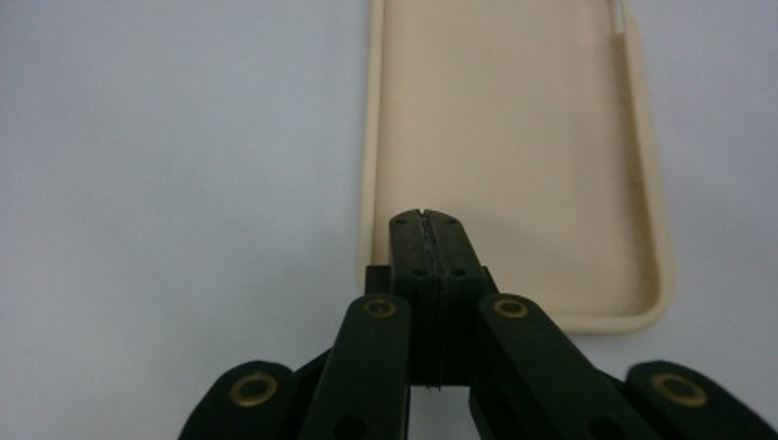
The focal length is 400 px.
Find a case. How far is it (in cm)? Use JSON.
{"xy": [509, 140], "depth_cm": 12.3}
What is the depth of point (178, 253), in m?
0.119
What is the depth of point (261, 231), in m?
0.119
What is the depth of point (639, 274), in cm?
11.0
